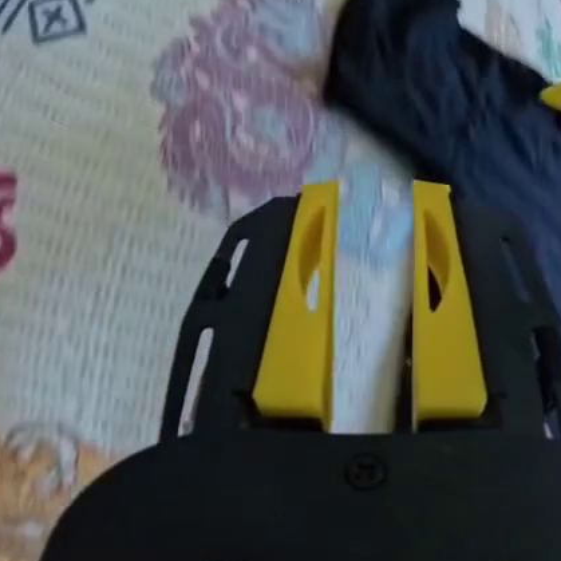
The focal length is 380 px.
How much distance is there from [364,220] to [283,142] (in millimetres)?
70

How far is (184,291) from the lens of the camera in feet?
0.631

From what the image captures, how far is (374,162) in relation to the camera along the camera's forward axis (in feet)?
0.753

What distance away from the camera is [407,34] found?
22.3cm

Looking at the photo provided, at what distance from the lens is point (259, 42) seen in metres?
0.193

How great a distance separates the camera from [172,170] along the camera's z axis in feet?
0.603

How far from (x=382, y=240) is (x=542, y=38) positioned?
1.271ft

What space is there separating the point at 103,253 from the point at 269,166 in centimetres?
9.8

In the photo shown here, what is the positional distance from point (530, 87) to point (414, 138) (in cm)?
19.5

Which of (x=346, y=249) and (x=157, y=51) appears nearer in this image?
(x=157, y=51)

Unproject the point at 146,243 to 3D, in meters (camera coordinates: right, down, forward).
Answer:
(-0.066, -0.016, 0.183)

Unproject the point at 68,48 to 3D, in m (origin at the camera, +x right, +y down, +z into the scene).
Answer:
(-0.114, -0.104, 0.154)

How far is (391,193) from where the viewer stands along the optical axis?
0.772 feet

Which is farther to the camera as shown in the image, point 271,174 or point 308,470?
point 271,174

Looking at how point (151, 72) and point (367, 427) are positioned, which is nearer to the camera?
point (151, 72)

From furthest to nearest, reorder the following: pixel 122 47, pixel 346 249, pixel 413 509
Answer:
1. pixel 346 249
2. pixel 122 47
3. pixel 413 509

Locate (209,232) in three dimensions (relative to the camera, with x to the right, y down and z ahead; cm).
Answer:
(-3.7, -2.3, 19.4)

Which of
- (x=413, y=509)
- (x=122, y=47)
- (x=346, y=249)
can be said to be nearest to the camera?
(x=413, y=509)

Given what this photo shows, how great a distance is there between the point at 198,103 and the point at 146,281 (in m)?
0.094

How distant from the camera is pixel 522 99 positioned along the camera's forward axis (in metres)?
0.290

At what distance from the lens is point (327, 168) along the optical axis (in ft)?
0.709

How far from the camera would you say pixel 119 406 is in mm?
187

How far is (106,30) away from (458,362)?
0.693 feet
